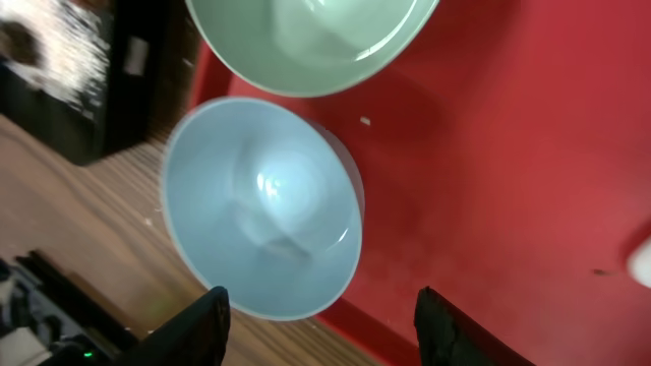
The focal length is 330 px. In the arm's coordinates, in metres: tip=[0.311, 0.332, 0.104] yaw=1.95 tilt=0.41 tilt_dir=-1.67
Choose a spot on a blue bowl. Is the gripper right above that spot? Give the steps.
Blue bowl: pixel (259, 204)
Spot straight below the gripper: (390, 201)
Error right in the picture ~ -0.087 m
Error up in the picture ~ -0.011 m
Picture right, in the arm's axes = (cos(yaw), sin(yaw)) = (cos(1.95), sin(1.95)) = (-0.370, 0.929)
Picture up, in the arm's axes = (-sin(yaw), cos(yaw)) = (-0.929, -0.370)
Move = error right * picture right + error up * picture up = -0.087 * (-0.370, 0.929) + (-0.011) * (-0.929, -0.370) = (0.042, -0.077) m
Target = tip + move = (0.311, 0.332) + (0.042, -0.077) = (0.353, 0.255) m
Distance to move = sqrt(0.042**2 + (-0.077)**2) = 0.088 m
Lined up (within 0.02 m)? 0.088 >= 0.02, so no
